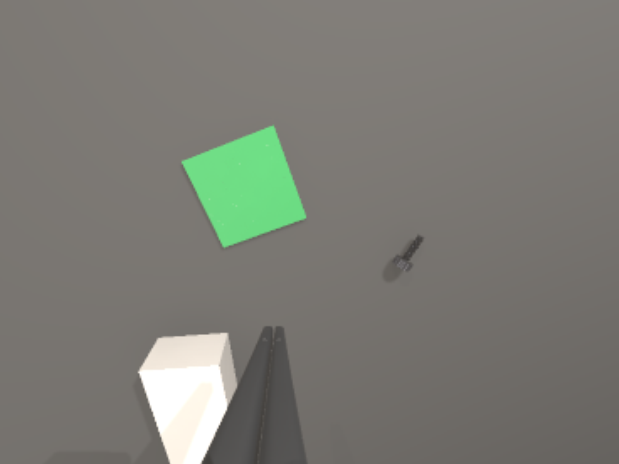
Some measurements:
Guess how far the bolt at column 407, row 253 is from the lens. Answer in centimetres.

Depth: 23.2cm.

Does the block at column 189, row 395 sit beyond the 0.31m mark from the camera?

no

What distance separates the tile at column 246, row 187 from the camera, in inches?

I'd say 8.4in.

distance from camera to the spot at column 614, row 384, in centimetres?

I'd estimate 30.4cm.

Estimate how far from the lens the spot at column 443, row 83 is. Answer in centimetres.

The depth is 20.7cm.

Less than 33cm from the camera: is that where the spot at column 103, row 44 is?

yes

